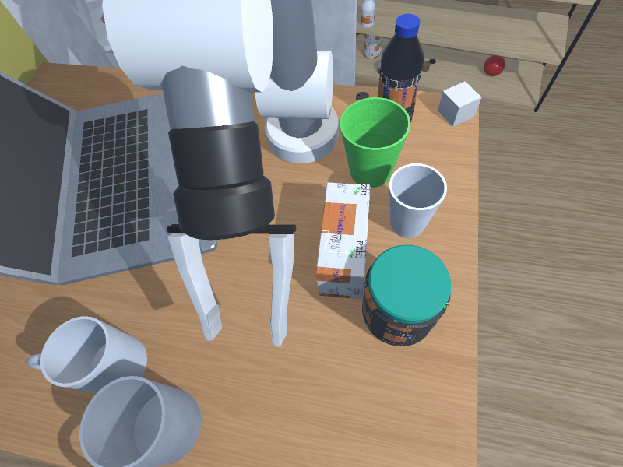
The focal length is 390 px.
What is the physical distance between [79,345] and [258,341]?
21.0 centimetres

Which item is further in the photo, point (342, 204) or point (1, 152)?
point (1, 152)

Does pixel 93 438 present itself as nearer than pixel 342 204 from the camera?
Yes

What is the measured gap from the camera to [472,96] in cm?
59.8

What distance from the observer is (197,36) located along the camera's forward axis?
258mm

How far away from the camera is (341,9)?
1.233m

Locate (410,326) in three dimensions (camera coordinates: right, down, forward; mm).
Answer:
(99, 94, 395)

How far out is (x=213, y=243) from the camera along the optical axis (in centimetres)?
54.7

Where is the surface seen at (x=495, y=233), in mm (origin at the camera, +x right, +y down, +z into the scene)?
(631, -1, 1343)

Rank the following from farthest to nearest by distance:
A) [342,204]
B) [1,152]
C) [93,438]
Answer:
[1,152] → [342,204] → [93,438]

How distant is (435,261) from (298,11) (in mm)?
298

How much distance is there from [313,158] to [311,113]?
85 mm

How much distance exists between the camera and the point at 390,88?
560 mm

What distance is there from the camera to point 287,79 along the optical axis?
493 mm

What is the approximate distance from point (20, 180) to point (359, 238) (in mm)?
487

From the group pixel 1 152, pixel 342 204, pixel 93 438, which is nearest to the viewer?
pixel 93 438

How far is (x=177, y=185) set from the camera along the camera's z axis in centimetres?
59.9

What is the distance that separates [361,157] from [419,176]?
0.077 meters

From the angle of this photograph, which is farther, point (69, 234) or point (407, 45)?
point (69, 234)

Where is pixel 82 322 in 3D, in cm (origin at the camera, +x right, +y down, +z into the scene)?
(-25.4, 9.9, 43.6)

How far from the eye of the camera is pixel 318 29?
1.340 m

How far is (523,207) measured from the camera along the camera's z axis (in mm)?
1381

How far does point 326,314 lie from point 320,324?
0.014 metres
